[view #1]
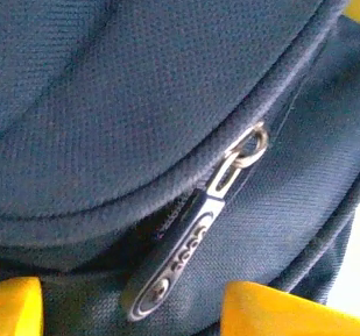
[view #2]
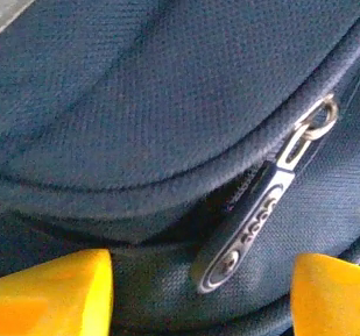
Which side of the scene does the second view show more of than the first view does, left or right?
left

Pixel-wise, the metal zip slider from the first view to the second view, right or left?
right

